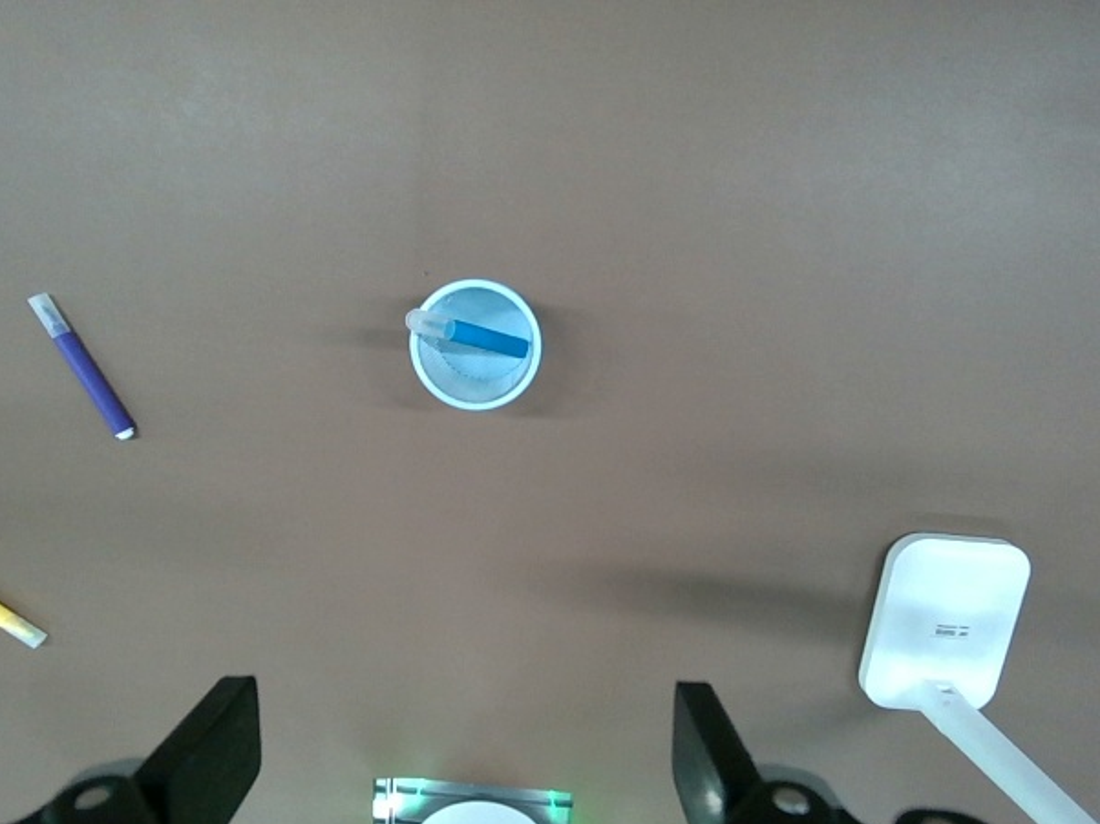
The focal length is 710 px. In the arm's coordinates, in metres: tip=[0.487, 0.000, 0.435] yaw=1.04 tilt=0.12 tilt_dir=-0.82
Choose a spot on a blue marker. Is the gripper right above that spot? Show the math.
Blue marker: at (428, 324)
Going straight down, the gripper lands at: (519, 390)
Error right in the picture ≈ -0.058 m
Error up in the picture ≈ 0.062 m
Picture right, in the arm's axes = (cos(yaw), sin(yaw)) = (cos(1.04), sin(1.04)) = (0.506, 0.862)
Picture up, in the arm's axes = (-sin(yaw), cos(yaw)) = (-0.862, 0.506)
Move = error right × picture right + error up × picture up = -0.058 × (0.506, 0.862) + 0.062 × (-0.862, 0.506) = (-0.083, -0.019) m
Goal = tip + move = (0.487, 0.000) + (-0.083, -0.019) = (0.404, -0.019) m
Distance to move = √((-0.083)² + (-0.019)²) = 0.085 m
Lined up (within 0.02 m)? 0.085 ≥ 0.02, so no
